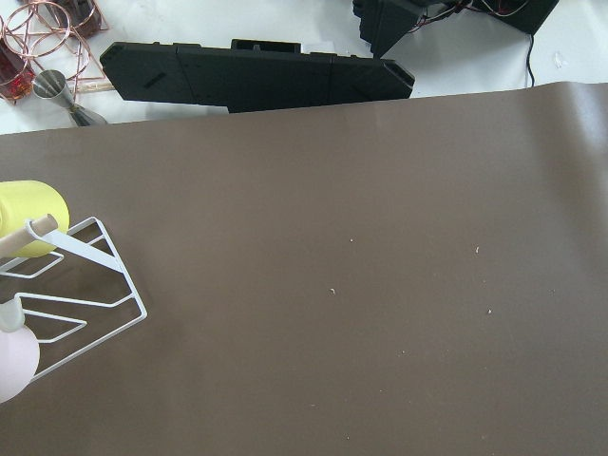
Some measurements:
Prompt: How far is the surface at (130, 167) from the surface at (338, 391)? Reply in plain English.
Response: A straight line from the surface at (130, 167) to the surface at (338, 391) would be 14.0 in long.

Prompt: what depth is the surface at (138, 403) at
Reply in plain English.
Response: Judging by eye, the surface at (138, 403) is 18.4 in from the camera.

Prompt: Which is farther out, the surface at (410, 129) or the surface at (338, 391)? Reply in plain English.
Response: As for the surface at (410, 129) and the surface at (338, 391), the farther away is the surface at (410, 129).

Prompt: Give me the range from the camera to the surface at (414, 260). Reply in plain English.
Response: The image puts the surface at (414, 260) at a depth of 20.2 in.

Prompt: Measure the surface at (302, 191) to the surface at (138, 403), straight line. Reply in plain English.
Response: The 3D distance between the surface at (302, 191) and the surface at (138, 403) comes to 11.6 in.

